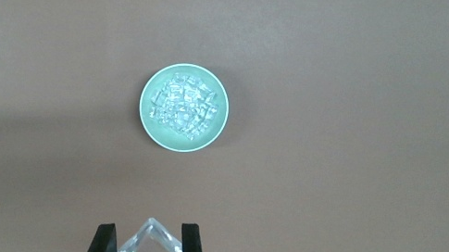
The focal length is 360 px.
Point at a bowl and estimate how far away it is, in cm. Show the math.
Position in the image: (166, 136)
Edges: (140, 107), (228, 107)
Apparent size = 228 - 140 = 88 px
Real size ≈ 13.5 cm
Distance from the camera = focal length · real size / apparent size = 360 · 13.5 / 88 = 55.2 cm
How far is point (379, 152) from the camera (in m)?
0.597
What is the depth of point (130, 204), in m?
0.618
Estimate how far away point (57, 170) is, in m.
0.613
